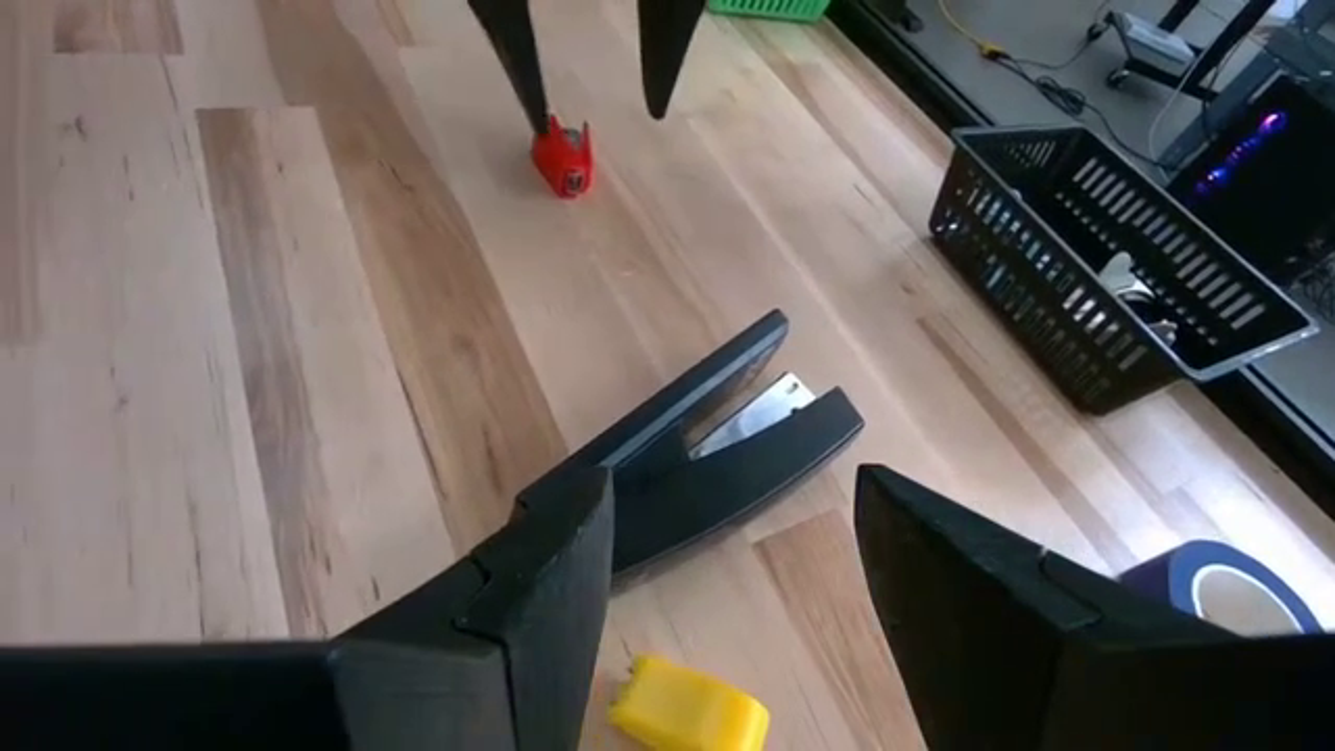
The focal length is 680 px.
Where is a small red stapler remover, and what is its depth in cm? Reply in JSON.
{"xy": [564, 147], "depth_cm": 29.8}
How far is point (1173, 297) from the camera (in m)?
0.343
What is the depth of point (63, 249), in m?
0.223
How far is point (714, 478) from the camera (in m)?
0.201
